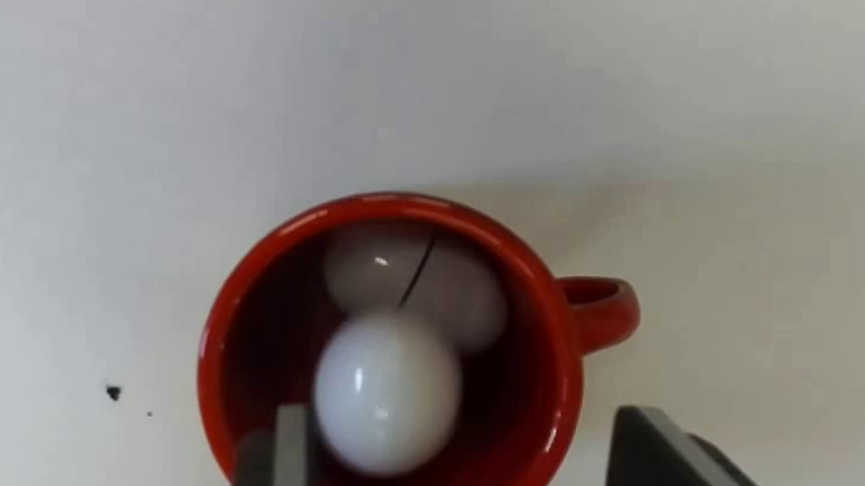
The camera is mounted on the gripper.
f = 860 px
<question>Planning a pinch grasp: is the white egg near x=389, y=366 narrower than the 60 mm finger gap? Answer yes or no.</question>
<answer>Yes.</answer>
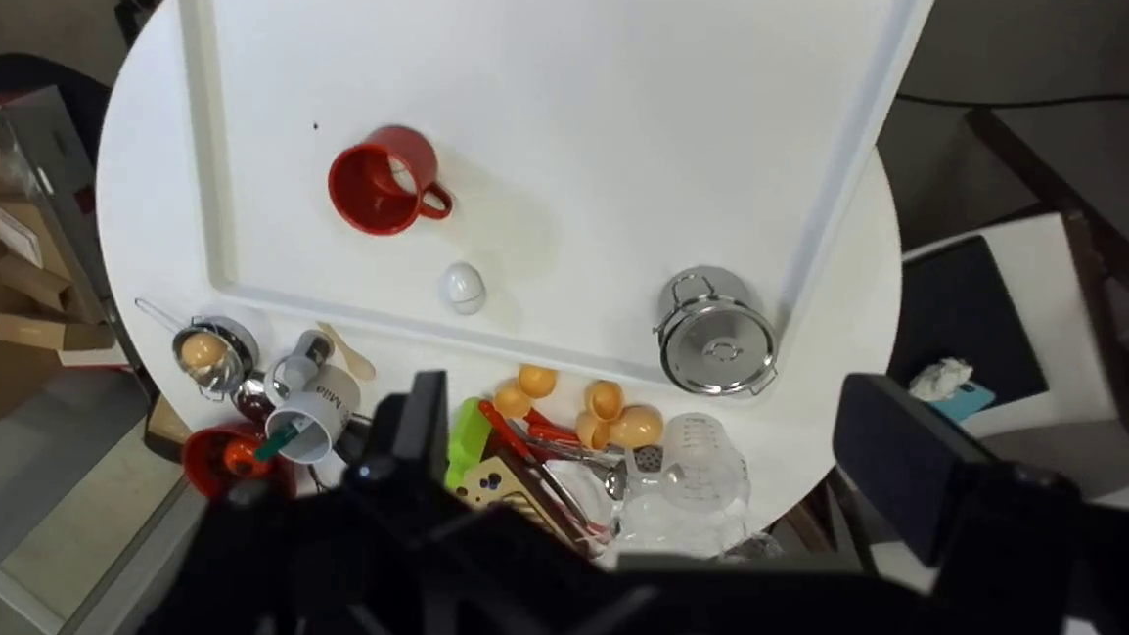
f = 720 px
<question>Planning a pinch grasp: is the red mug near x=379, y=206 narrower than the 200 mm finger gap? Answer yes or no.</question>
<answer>Yes.</answer>
